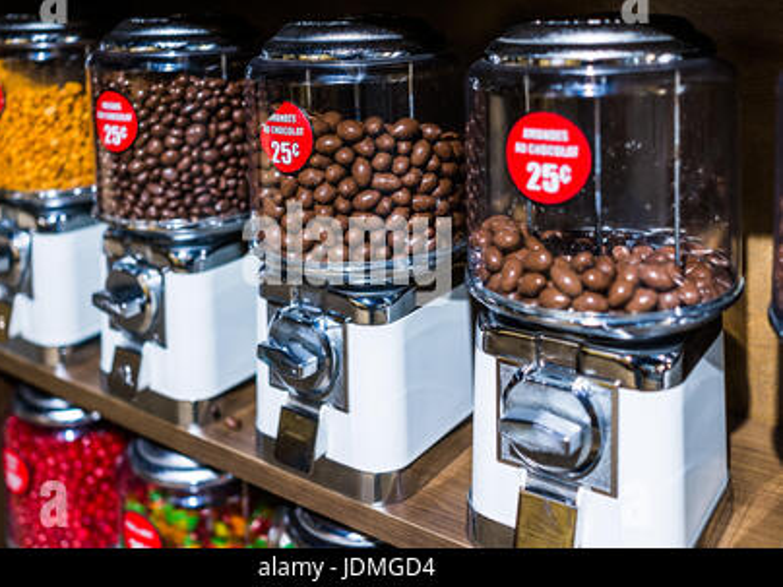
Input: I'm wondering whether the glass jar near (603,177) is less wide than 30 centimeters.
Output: yes
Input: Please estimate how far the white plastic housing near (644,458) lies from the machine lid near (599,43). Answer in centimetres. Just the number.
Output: 28.9
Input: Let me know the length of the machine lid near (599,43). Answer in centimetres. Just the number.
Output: 15.3
